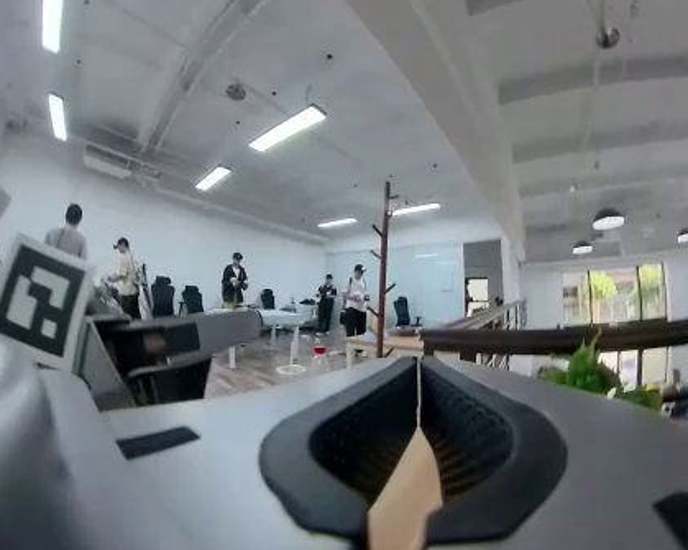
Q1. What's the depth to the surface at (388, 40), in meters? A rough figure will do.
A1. Approx. 0.74 m

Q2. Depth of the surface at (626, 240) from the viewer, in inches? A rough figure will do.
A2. Approx. 141 in

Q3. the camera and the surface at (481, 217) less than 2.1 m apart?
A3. No

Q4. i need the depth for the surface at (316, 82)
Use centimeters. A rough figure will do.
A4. Approx. 267 cm

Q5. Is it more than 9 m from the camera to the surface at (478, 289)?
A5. No

